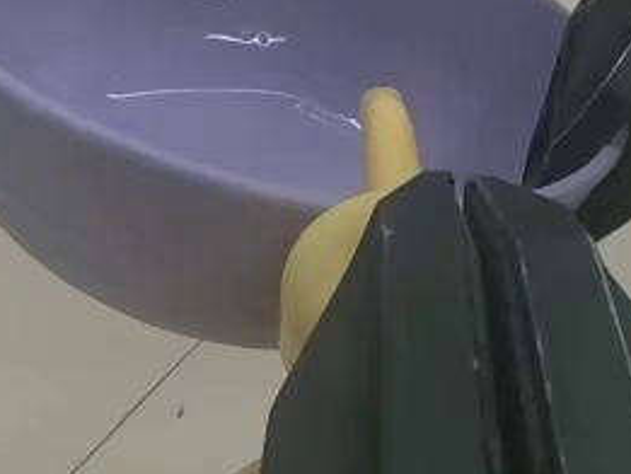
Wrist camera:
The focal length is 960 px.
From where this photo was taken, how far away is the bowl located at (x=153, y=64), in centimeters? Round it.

21 centimeters, roughly.

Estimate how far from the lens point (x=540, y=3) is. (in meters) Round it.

Approximately 0.20 meters.

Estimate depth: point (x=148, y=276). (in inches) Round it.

I'd estimate 5 inches.

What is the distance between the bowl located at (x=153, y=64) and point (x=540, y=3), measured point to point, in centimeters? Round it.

Somewhere around 9 centimeters.

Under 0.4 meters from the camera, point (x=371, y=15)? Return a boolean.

true

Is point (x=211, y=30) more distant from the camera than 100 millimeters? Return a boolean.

true

